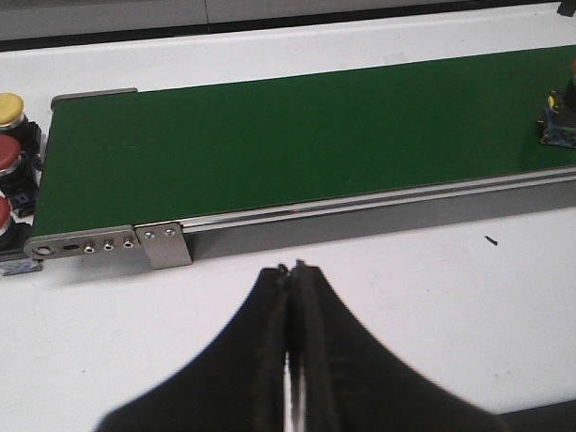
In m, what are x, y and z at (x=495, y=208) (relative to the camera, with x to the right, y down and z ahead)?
(0.200, -0.007, 0.445)

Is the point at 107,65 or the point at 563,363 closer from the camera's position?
the point at 563,363

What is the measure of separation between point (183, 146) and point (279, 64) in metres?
0.220

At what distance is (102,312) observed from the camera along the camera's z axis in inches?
15.30

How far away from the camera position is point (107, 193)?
367 mm

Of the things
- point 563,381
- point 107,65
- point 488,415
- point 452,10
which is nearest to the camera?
point 488,415

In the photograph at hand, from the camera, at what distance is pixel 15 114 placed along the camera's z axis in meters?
0.411

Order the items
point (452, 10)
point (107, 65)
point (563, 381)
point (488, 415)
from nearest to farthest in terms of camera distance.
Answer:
point (488, 415) → point (563, 381) → point (107, 65) → point (452, 10)

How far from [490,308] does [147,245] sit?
0.941ft

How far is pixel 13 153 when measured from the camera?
1.260ft

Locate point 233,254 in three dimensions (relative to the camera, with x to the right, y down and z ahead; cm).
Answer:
(-4.9, 3.5, 41.8)

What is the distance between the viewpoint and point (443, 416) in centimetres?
6.2

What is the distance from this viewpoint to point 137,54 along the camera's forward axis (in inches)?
22.13

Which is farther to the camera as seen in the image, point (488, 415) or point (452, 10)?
point (452, 10)

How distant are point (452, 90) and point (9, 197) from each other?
1.369 ft

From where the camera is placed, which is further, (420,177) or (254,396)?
(420,177)

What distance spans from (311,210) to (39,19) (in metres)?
0.427

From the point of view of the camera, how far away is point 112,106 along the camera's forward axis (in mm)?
420

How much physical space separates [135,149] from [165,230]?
0.274 ft

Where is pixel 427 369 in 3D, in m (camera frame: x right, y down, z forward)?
(0.108, 0.119, 0.366)

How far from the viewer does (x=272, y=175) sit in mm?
379

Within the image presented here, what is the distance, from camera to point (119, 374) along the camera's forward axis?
36.3 centimetres

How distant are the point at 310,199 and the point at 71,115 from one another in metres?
0.231
